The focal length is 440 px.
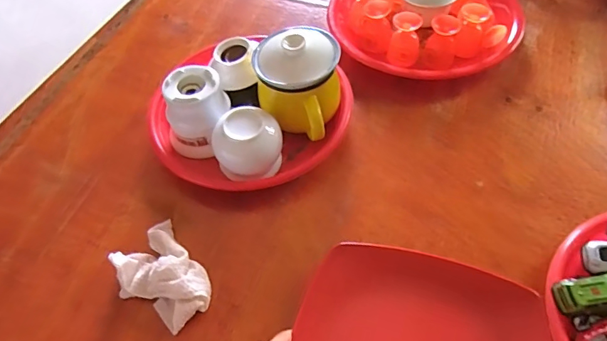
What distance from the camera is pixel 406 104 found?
0.539 meters

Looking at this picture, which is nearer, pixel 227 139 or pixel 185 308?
pixel 185 308

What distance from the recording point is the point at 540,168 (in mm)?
479

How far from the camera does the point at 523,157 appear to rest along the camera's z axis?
0.492m

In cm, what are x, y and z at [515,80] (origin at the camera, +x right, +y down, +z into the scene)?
(26.8, -11.4, 55.6)

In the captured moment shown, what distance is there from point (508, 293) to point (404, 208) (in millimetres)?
124

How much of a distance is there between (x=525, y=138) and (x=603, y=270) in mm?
177

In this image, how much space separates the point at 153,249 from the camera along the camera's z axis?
44.8 cm

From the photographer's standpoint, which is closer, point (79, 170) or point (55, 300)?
point (55, 300)

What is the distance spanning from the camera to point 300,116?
0.498 meters

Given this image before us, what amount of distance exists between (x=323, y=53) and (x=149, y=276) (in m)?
0.282

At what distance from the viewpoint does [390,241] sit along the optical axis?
443mm

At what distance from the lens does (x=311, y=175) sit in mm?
483

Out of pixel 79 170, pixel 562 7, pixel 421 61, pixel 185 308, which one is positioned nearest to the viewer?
pixel 185 308

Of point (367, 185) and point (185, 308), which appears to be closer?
point (185, 308)

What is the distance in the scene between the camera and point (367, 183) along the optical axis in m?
0.474

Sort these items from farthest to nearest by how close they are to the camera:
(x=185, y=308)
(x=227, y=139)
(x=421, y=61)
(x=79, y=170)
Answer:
1. (x=421, y=61)
2. (x=79, y=170)
3. (x=227, y=139)
4. (x=185, y=308)

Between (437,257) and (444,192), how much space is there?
7.9cm

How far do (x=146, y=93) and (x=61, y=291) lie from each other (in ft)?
0.910

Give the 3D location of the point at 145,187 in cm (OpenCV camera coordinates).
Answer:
(-17.7, 1.9, 49.5)

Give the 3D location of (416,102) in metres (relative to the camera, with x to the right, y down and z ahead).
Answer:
(0.139, -0.084, 0.542)

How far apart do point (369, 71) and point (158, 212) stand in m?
0.309

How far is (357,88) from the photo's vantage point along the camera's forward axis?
1.790 feet
